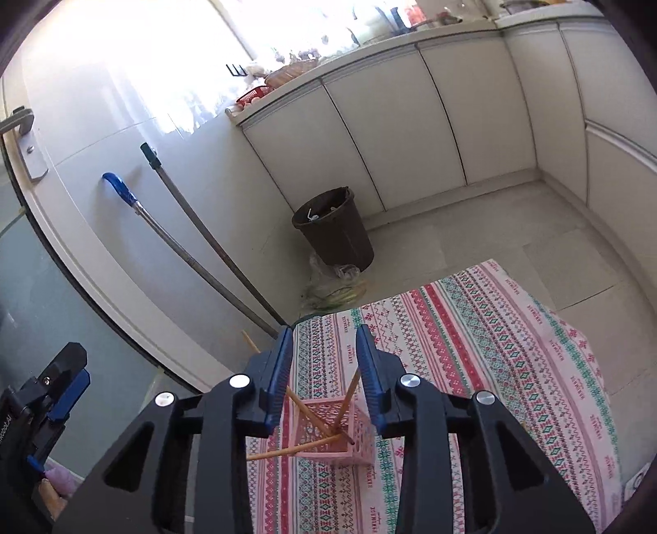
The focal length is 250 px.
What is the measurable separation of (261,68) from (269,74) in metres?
0.468

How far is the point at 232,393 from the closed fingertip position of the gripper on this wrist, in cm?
6.7

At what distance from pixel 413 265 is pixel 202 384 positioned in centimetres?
78.9

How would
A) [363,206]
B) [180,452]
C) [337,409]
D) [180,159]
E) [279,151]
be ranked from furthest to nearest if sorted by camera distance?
[363,206] → [279,151] → [180,159] → [337,409] → [180,452]

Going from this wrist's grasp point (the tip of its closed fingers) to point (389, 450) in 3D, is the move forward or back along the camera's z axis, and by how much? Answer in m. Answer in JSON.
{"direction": "forward", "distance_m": 0.145}

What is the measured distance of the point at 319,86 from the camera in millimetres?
788

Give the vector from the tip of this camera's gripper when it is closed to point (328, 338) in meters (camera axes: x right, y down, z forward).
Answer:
(0.007, 0.095, 0.357)

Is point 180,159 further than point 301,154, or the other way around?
point 301,154

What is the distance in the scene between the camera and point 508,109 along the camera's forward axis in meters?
0.671

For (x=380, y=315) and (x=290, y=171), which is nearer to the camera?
(x=380, y=315)

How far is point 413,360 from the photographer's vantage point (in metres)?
0.360

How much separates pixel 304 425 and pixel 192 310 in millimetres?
420

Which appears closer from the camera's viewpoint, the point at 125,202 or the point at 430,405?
the point at 430,405

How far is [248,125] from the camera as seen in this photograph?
3.043 ft

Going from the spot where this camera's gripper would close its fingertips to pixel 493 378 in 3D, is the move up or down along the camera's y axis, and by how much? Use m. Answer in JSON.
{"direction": "down", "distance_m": 0.109}

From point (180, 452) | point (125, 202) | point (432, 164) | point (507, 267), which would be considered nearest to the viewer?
point (180, 452)

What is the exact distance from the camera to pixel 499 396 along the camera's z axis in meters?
0.247

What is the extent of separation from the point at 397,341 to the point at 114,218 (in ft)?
2.057

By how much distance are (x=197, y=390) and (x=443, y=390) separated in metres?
0.418

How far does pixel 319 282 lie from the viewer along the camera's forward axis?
1018 mm

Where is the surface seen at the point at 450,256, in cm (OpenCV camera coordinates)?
(46.1, -5.7, 84.6)

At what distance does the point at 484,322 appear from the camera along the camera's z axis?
1.111ft

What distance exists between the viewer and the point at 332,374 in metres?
0.416

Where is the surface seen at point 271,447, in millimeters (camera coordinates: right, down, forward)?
(-90, 301, 352)

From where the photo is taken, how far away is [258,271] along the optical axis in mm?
849

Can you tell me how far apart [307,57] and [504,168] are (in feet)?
4.117

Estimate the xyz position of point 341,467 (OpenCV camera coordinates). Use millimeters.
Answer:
(24, 281, 283)
